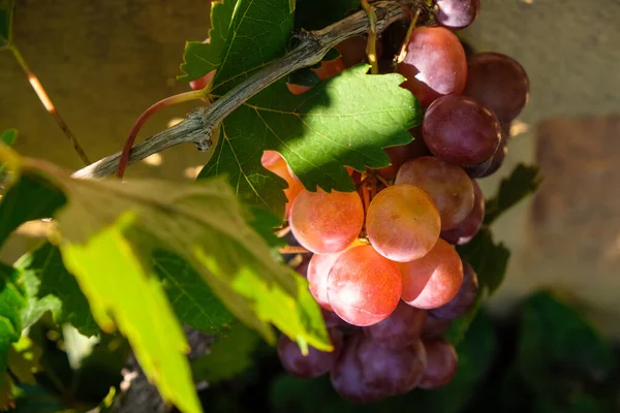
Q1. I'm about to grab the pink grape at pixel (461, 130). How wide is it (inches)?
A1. About 0.8 inches.

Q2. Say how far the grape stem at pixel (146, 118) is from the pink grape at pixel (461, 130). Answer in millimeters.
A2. About 78 millimeters.

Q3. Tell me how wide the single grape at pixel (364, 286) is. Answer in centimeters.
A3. About 2.0 centimeters.

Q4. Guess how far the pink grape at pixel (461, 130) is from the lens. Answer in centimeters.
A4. About 22.7 centimeters.

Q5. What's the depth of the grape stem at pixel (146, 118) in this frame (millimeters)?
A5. About 223 millimeters.

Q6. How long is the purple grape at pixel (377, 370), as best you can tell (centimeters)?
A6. About 2.8 centimeters.

